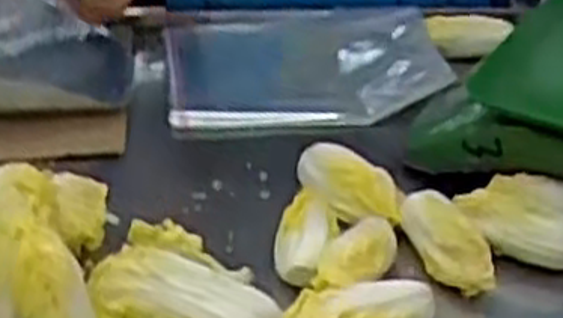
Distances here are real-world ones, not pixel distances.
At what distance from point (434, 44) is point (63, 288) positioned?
2.019ft

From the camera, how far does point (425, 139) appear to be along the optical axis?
39.78 inches

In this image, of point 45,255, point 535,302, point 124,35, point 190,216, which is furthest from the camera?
point 124,35

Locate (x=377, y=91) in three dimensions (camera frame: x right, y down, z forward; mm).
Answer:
(100, -71, 1138)

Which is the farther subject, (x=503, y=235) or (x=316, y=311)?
(x=503, y=235)

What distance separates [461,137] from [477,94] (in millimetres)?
50

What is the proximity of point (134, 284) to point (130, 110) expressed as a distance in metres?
0.424

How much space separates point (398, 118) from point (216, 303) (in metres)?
0.393

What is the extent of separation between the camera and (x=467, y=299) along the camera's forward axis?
0.853 m

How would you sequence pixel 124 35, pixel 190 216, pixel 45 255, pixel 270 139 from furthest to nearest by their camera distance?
1. pixel 124 35
2. pixel 270 139
3. pixel 190 216
4. pixel 45 255

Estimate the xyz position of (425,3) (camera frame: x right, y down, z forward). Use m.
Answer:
(0.167, -0.180, 1.265)

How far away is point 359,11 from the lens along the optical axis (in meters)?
1.240

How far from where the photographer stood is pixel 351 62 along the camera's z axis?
126.2cm

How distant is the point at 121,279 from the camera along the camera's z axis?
802 mm

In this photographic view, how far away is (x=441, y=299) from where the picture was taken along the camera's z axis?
843mm

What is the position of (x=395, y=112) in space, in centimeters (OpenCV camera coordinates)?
(11.5, -4.7, 110.2)

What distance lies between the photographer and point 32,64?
4.177ft

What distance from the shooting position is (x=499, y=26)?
1220 mm

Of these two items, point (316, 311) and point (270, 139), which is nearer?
point (316, 311)

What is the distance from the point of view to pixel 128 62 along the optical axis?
1.295 meters

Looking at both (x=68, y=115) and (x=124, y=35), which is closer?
(x=68, y=115)

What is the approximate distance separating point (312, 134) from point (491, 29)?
262mm

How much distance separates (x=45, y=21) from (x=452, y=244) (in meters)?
0.679
